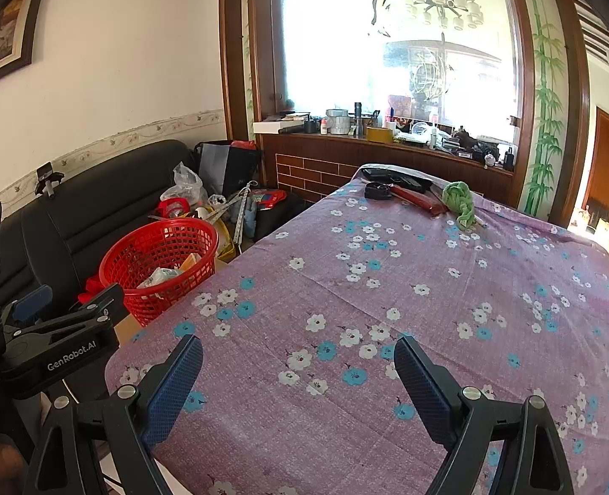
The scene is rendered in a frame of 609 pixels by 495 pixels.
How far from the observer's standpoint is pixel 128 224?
0.993m

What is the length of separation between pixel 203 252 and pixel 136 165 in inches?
38.18

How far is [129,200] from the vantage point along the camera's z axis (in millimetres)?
1008

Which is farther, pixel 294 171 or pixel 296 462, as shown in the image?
pixel 294 171

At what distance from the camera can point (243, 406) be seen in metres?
0.197

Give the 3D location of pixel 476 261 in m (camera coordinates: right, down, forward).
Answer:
(0.301, 0.020, 0.383)

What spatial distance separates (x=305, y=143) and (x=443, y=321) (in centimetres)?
103.1

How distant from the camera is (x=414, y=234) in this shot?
461 millimetres

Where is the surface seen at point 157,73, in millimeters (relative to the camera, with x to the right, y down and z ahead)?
(-840, -1037, 1080)

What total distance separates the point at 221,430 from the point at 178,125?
1646mm

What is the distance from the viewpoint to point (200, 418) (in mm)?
180

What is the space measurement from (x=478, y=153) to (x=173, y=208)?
122.0 centimetres

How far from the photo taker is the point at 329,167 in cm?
109.4

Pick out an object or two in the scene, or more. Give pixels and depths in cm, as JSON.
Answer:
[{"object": "purple flowered cloth", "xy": [388, 270], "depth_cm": 36.8}, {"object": "green knotted rag", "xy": [460, 202], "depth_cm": 52.2}]

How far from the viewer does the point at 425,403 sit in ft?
0.241

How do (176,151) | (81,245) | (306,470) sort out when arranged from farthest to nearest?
(176,151), (81,245), (306,470)

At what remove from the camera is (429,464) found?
0.138 m

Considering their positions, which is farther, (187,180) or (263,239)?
(187,180)
